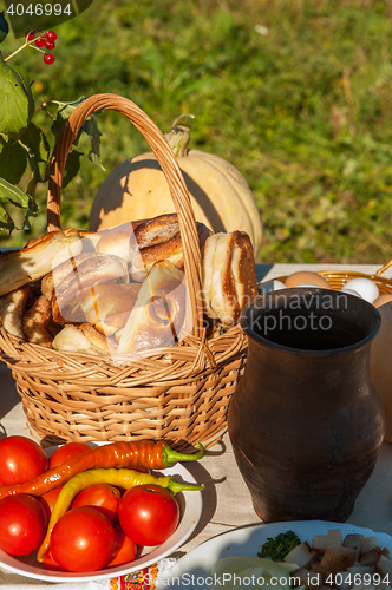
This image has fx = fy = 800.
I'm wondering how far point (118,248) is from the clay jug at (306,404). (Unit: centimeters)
30.9

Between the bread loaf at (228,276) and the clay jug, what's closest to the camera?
clay jug

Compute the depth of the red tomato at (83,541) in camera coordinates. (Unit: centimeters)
68.1

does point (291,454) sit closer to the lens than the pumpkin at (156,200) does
Yes

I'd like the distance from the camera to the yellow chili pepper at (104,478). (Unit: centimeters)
76.3

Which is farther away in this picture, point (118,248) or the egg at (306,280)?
egg at (306,280)

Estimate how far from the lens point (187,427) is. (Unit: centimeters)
83.7

